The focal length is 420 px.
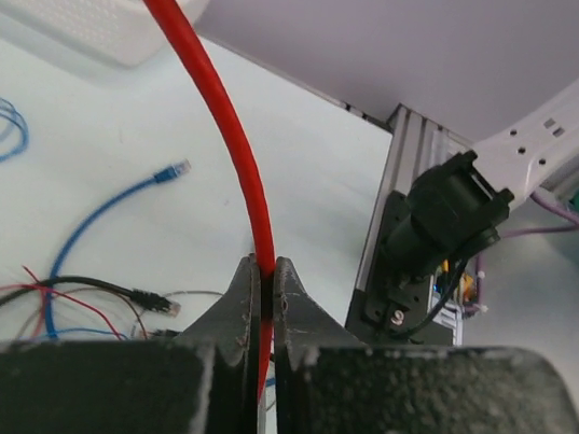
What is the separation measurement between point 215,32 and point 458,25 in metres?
0.380

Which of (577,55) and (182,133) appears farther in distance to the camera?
(577,55)

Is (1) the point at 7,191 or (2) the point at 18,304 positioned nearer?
(2) the point at 18,304

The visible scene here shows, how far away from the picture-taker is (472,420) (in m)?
0.030

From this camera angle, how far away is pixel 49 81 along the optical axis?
1.546ft

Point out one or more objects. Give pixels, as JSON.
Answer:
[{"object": "loose blue cable", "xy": [85, 224]}, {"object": "thick red cable", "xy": [218, 97]}]

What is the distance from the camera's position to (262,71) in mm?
626

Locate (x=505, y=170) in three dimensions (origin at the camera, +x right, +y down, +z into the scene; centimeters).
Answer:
(18.6, -4.0, 36.8)

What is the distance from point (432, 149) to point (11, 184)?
0.561 meters

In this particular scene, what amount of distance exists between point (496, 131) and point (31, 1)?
0.680 meters

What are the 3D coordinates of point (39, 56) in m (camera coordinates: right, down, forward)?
(-0.299, -0.192, 0.489)

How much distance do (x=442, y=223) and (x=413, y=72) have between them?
14.12 inches

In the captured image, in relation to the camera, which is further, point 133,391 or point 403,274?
point 403,274

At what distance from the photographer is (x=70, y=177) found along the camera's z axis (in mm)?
408

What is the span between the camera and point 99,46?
20.13 inches

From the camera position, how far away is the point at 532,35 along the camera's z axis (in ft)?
1.888

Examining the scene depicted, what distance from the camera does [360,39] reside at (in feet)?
2.122

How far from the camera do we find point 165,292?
14.72 inches
